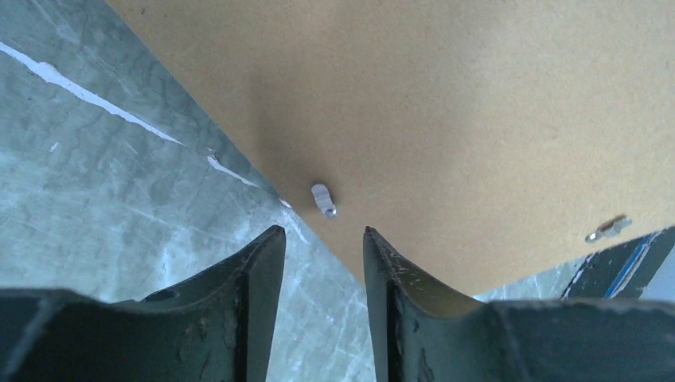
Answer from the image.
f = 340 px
Prompt: Estimate the distance from the fingertips to the small metal clip at (319, 190).
Response: around 1.0 inches

Prompt: How far off is the brown backing board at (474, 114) from the hand's fingertips?
Response: around 3.3 inches

